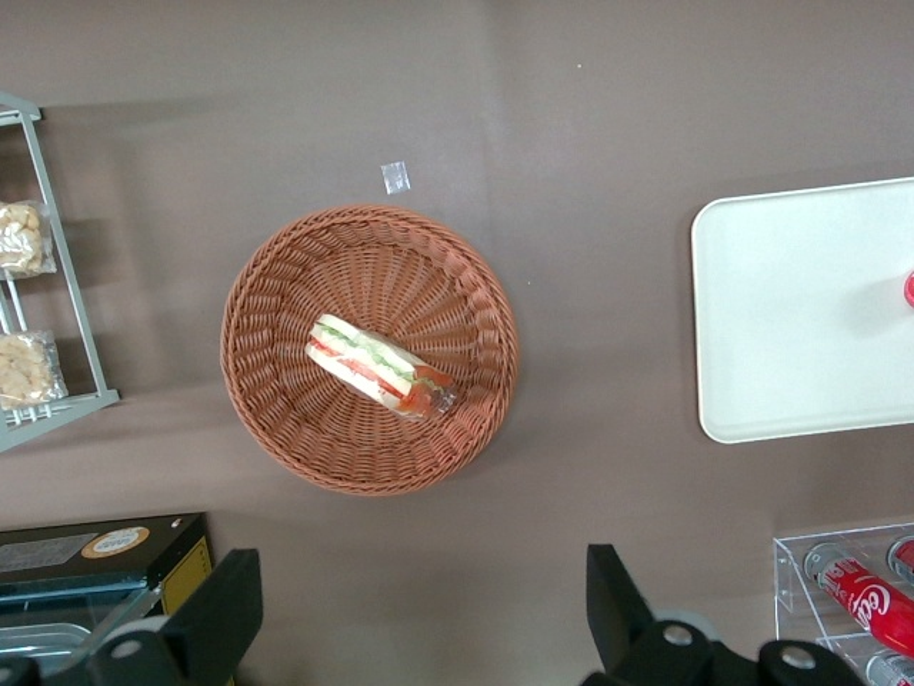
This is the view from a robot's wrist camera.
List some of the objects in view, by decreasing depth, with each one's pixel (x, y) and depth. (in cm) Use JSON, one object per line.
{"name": "clear plastic piece", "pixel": [804, 610], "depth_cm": 65.1}
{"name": "white tray", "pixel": [804, 320], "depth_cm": 59.3}
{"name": "brown wicker basket", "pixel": [399, 273], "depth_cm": 58.0}
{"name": "clear plastic piece", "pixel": [396, 177], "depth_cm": 57.5}
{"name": "black cardboard box", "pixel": [63, 589], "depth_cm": 51.6}
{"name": "clear plastic piece", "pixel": [30, 373], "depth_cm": 51.4}
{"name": "clear plastic container", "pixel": [50, 645], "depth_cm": 51.1}
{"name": "gray metal rack", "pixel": [19, 426], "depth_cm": 50.8}
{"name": "clear plastic bin", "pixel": [54, 630], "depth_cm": 50.7}
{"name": "wrapped sandwich", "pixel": [386, 373], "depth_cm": 50.2}
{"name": "clear plastic piece", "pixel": [26, 247], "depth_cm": 49.8}

